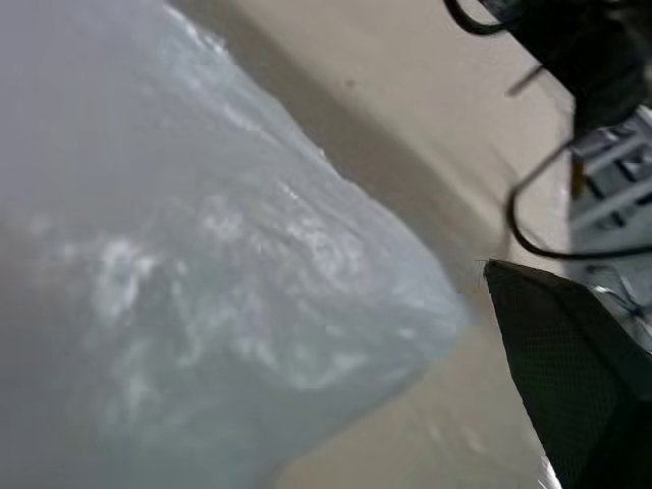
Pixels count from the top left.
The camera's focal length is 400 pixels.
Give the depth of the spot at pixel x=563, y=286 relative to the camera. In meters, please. Roughly 0.077 meters from the viewpoint.
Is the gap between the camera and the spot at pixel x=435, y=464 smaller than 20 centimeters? yes
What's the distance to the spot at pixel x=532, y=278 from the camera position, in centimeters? Around 8.3 centimeters.
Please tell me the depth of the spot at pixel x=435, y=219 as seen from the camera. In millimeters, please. I'd say 220 millimeters.
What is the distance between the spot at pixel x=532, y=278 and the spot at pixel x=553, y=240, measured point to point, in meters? They're about 0.231 meters apart.
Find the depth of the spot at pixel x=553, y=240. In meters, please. Close to 0.281 meters.
